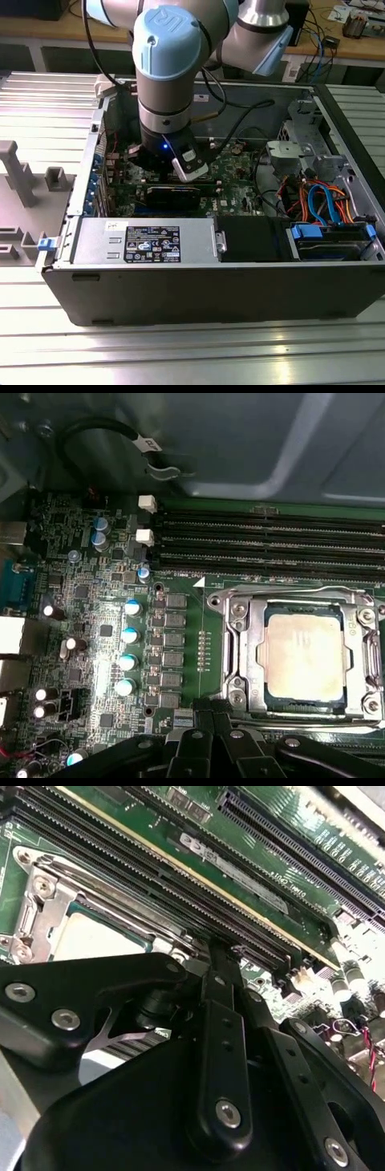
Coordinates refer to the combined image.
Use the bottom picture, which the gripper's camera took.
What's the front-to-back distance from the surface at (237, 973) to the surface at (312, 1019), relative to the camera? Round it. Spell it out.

Four centimetres.

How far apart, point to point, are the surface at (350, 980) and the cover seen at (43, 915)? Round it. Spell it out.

Fifteen centimetres.

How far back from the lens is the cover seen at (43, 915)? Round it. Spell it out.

Fifteen centimetres.

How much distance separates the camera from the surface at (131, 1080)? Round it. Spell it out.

Seven centimetres.

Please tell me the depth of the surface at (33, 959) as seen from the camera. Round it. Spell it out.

Seventeen centimetres.

